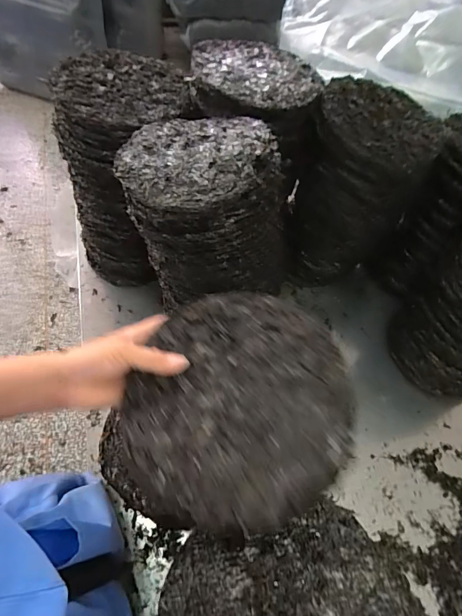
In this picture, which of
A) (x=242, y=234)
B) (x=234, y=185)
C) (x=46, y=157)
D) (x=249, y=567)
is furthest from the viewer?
(x=46, y=157)

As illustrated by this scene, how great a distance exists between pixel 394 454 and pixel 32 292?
5.438 ft

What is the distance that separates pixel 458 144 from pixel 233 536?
661 mm

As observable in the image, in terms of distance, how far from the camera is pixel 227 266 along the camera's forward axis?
1.663 ft

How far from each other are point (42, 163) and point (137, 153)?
90.43 inches

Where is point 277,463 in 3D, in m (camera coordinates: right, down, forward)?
(0.035, 0.118, 0.282)

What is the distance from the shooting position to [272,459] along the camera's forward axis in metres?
0.284

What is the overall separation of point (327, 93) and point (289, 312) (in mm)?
417

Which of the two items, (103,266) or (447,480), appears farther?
(103,266)

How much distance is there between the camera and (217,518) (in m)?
0.271

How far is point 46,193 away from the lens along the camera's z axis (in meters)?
2.166

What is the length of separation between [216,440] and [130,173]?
32.7cm

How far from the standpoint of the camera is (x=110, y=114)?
53.8cm

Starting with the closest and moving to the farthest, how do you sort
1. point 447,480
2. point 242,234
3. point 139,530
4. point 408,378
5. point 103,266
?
point 242,234
point 139,530
point 447,480
point 408,378
point 103,266

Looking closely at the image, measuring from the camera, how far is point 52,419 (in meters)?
1.334

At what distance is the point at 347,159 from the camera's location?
57.5 cm

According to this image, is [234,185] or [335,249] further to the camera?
[335,249]

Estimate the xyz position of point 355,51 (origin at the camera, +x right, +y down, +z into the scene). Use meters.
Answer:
(0.395, -0.812, 1.177)

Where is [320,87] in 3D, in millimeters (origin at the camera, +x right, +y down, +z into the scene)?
(142, -349, 588)

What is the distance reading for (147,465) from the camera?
0.301 m

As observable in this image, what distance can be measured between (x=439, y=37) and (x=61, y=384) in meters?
1.355

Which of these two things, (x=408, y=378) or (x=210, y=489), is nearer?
(x=210, y=489)

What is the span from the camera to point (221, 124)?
501 mm
